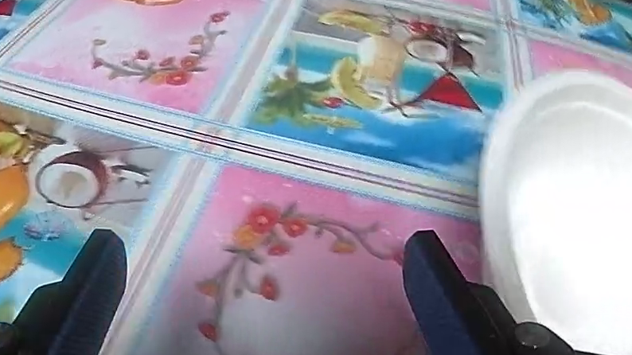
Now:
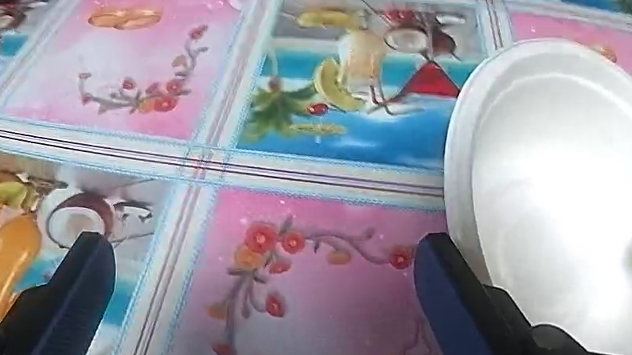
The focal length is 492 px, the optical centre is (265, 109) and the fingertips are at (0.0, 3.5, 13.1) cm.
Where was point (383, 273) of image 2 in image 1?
[386, 269]
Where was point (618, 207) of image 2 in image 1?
out of view
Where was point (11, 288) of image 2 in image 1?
out of view
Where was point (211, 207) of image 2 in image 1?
[213, 181]
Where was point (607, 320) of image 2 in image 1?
[626, 342]
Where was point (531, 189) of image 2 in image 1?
[560, 210]
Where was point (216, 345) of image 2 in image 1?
[202, 322]
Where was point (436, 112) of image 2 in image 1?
[451, 121]
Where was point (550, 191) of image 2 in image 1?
[578, 213]
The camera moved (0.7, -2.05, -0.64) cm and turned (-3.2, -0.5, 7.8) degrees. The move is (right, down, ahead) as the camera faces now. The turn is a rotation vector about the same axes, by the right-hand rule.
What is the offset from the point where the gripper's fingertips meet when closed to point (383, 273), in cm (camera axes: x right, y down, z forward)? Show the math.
In image 1: (386, 269)
Lens distortion: small
Without the rotation = (386, 269) rotated by (3.2, 0.5, -7.8) degrees = (407, 222)
Parallax in y = 222 - 273 = -51 px
Pixels from centre = 222 - 109 = 113 px
Depth = (focal length * move down - pixels from centre * move ahead) / parallax = (492 * (-2.05) - 113 * (-0.64)) / (-51) = (-1008.6 - (-72.32)) / (-51) = -936.28 / (-51) = 18.4 cm
Right of the camera: about 4.7 cm
Down from the camera: about 6.5 cm
Offset = (right, down, depth) - fingertips = (4.7, 6.5, 18.4) - (0.0, 3.5, 13.1) = (4.7, 3.0, 5.3) cm
Would closing now pinch that exact spot? no
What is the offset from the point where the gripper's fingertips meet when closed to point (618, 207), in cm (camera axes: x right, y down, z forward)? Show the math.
In image 1: out of view, so can't triangulate
Depth by eye: about 15.2 cm
Right of the camera: about 13.7 cm
Down from the camera: about 3.8 cm
Offset = (right, down, depth) - fingertips = (13.7, 3.8, 15.2) - (0.0, 3.5, 13.1) = (13.7, 0.3, 2.1) cm
Would closing now pinch that exact spot? no
